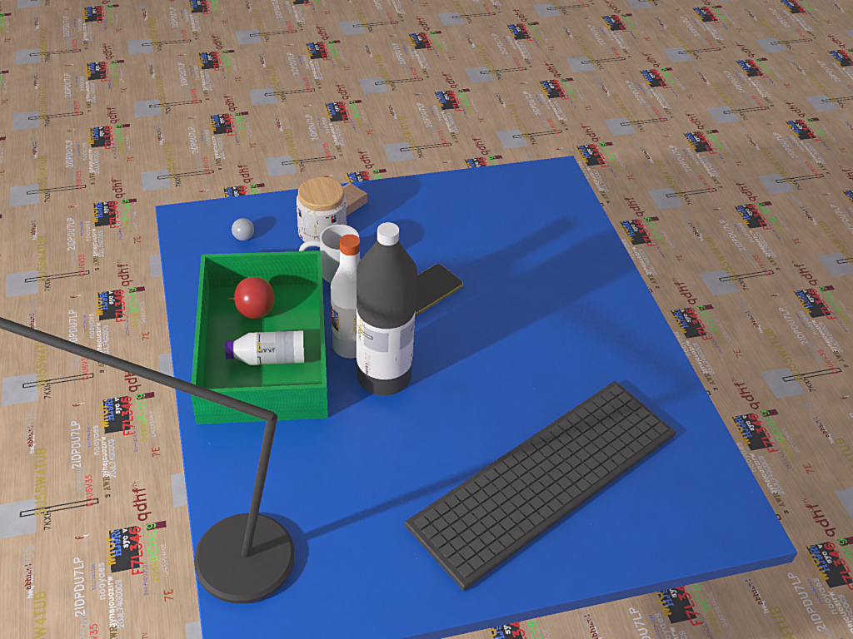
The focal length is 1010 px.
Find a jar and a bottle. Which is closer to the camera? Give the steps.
Jar: pixel (320, 207), depth ≈ 176.2 cm
Bottle: pixel (267, 348), depth ≈ 159.5 cm
Comparison: 159.5 < 176.2
Closer: bottle
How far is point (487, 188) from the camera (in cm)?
197.1
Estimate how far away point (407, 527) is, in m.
1.429
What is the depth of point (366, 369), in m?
1.571
